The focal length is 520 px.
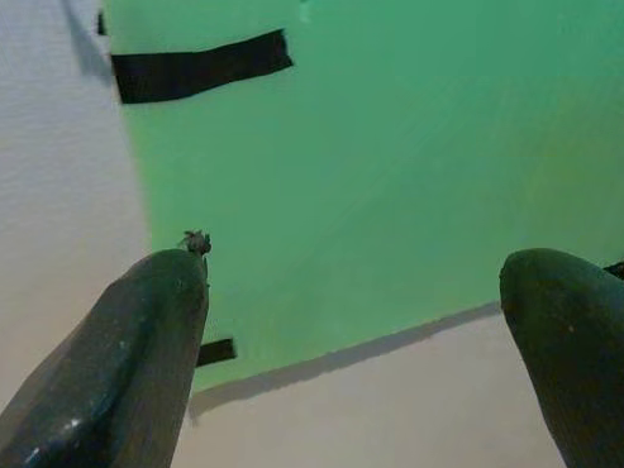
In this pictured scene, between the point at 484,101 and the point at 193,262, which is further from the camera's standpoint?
the point at 484,101

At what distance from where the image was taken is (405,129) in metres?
0.263

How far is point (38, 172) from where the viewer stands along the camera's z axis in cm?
22.4

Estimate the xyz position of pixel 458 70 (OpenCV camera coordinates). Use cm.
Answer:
(7.3, -8.2, 25.4)

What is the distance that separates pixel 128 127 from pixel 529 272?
183 millimetres

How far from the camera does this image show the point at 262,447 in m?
0.401

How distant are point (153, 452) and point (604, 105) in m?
0.320

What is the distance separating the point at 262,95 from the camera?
227 millimetres

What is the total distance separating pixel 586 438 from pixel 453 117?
0.219m

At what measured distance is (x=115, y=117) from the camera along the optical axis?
0.218 meters

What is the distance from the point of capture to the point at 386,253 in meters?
0.311

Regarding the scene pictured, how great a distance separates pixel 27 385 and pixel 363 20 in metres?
0.204

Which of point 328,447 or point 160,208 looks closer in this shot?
point 160,208

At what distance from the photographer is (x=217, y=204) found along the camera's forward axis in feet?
0.827

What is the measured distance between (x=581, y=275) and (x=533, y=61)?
220 mm

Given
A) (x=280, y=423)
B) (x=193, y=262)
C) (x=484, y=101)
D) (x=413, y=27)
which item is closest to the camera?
(x=193, y=262)

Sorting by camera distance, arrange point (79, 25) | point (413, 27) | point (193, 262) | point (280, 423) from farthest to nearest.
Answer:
point (280, 423) → point (413, 27) → point (79, 25) → point (193, 262)

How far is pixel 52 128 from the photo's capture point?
21.5 cm

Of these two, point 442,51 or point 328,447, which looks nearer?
point 442,51

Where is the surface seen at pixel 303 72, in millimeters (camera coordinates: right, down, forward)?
(-4, -72, 227)

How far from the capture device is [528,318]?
8.9 cm

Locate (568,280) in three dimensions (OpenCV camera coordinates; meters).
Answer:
(0.041, 0.007, 0.082)
